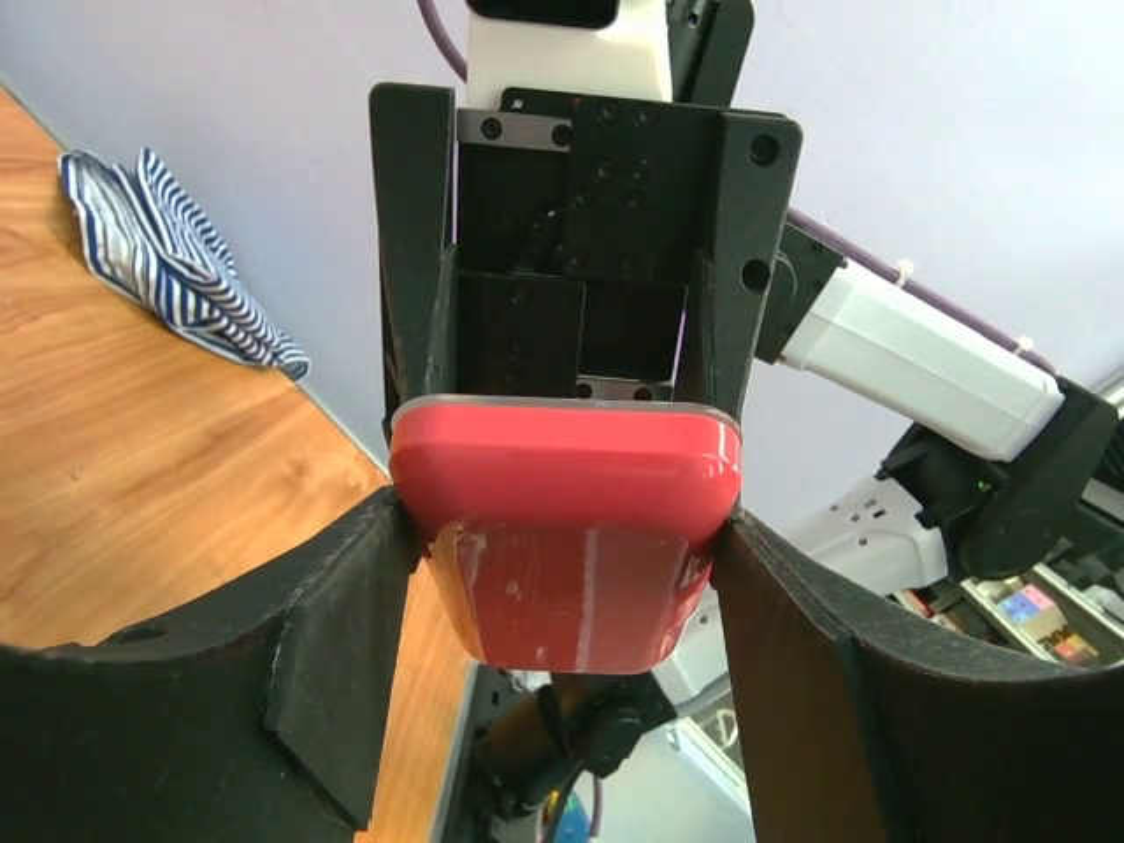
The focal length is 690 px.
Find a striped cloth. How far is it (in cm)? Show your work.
Position in the image: (153, 246)
Edges: (72, 151), (250, 364)
Size in the image = √((250 − 72)² + (364 − 151)²) = 278 px
Physical size ≈ 22.2 cm
Distance = focal length × physical size / size in the image = 690 × 22.2 / 278 = 55.1 cm
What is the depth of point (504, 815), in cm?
44.8
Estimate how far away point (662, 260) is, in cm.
20.2
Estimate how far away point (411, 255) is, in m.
0.17
